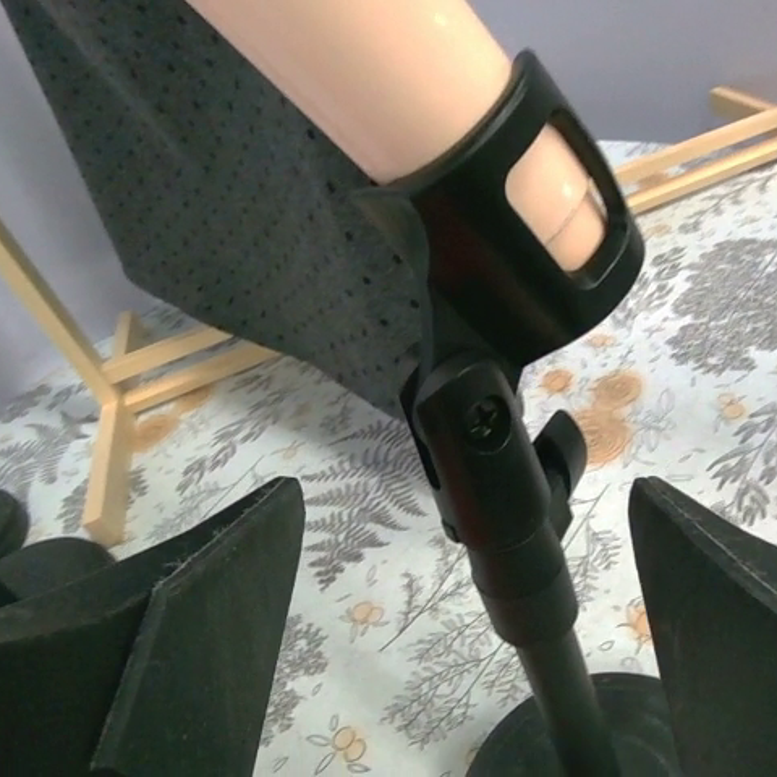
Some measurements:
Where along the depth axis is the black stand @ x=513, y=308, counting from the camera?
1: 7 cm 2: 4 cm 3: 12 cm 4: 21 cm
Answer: 3: 12 cm
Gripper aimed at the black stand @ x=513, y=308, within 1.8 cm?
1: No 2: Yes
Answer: 1: No
